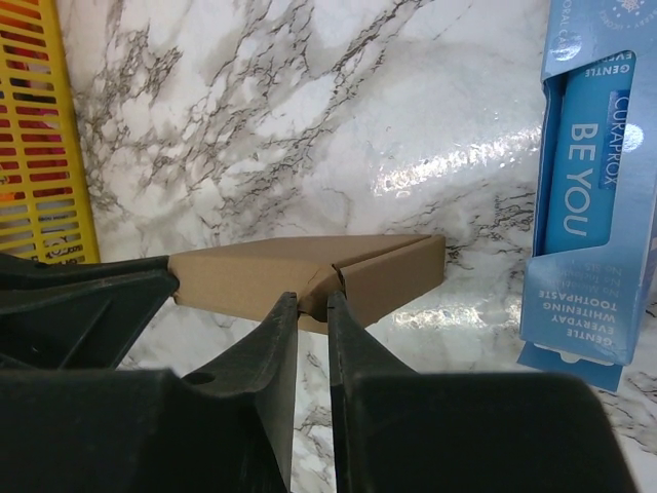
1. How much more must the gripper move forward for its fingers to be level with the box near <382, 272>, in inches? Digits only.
0.7
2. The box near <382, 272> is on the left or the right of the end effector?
right
